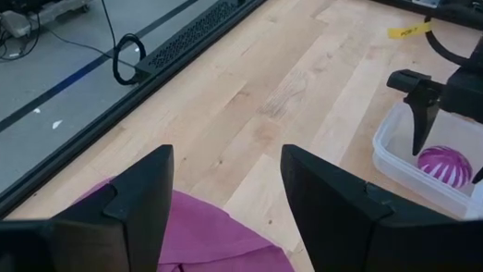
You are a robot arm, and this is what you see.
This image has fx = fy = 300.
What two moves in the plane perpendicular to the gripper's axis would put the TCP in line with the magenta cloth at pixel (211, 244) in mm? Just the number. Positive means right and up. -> (-1, -190)
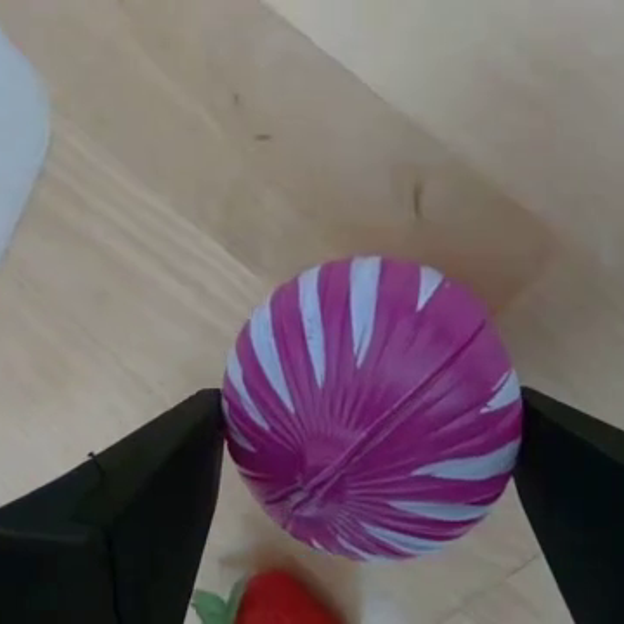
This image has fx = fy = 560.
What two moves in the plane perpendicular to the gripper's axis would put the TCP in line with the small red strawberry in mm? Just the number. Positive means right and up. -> (-19, -63)
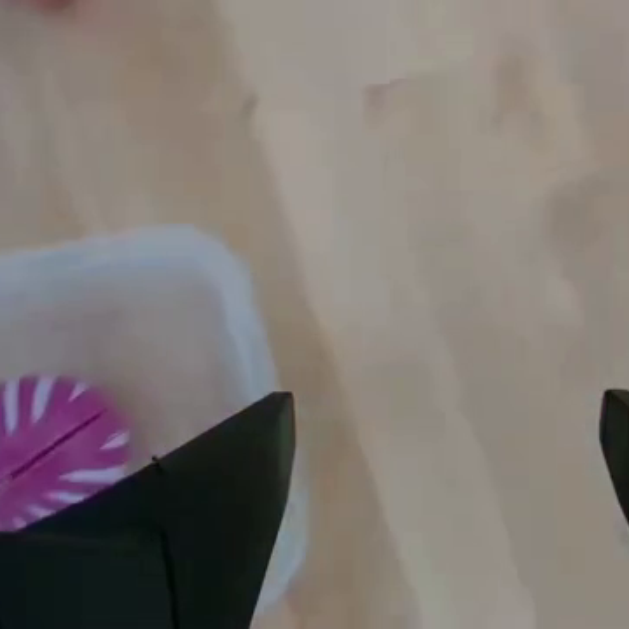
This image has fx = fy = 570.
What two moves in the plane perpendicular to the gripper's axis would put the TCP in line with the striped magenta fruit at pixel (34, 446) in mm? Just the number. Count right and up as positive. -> (-126, -47)
